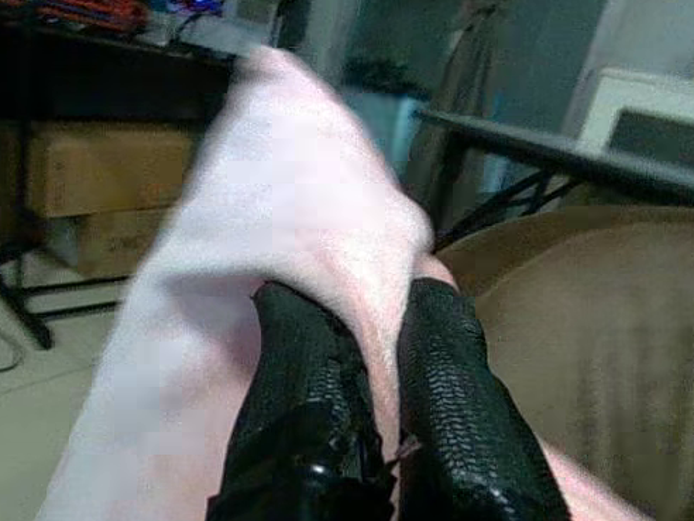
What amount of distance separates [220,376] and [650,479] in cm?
55.4

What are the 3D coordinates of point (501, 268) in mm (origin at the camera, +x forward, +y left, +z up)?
(530, -140, -8)

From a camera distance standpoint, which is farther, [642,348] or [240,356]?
[642,348]

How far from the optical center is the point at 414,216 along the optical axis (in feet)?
0.390

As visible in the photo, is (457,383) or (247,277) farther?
(247,277)

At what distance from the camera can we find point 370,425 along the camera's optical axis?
6.3cm

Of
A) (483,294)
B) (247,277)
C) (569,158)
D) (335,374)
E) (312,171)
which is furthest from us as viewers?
(569,158)

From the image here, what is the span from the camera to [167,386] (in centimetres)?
10.5

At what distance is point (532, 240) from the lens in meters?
0.559

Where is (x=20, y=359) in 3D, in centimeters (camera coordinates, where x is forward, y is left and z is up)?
(119.6, 69.9, -21.2)

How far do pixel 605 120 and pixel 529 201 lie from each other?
1.430 feet

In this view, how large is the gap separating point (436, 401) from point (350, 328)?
14 millimetres

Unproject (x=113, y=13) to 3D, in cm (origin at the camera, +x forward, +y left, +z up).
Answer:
(117.4, 49.4, 52.2)

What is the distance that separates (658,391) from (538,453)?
543 millimetres

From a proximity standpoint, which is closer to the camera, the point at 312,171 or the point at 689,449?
the point at 312,171

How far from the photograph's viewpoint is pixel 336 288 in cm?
7.8

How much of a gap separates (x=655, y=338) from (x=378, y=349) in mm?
543

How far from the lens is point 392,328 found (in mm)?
76

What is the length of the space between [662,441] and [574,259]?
17.8 centimetres

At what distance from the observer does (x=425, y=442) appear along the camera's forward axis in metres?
0.062

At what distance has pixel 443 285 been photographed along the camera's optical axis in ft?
0.296

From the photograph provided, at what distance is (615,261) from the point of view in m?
0.552

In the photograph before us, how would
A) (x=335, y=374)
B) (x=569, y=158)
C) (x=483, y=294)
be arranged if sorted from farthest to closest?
(x=569, y=158) > (x=483, y=294) > (x=335, y=374)
